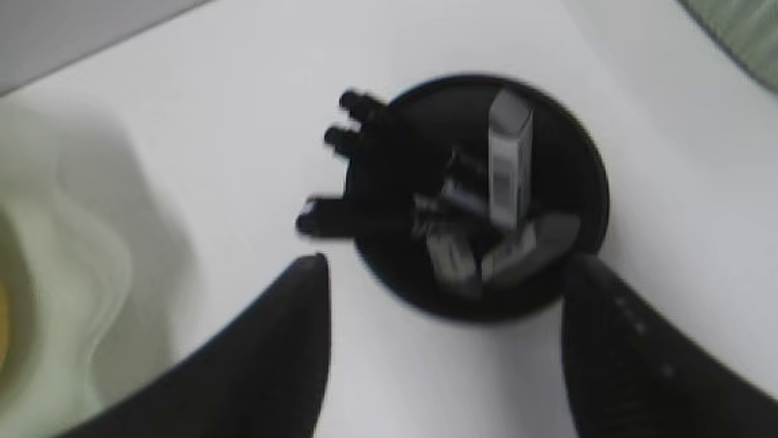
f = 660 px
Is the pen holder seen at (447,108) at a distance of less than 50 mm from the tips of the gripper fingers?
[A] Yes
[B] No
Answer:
[B] No
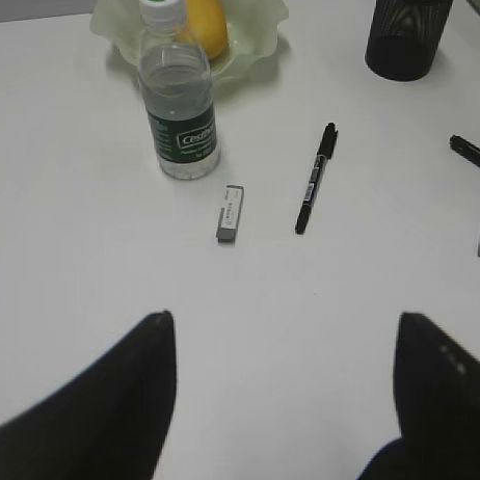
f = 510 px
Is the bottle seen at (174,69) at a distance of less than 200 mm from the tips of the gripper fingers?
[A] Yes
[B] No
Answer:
[B] No
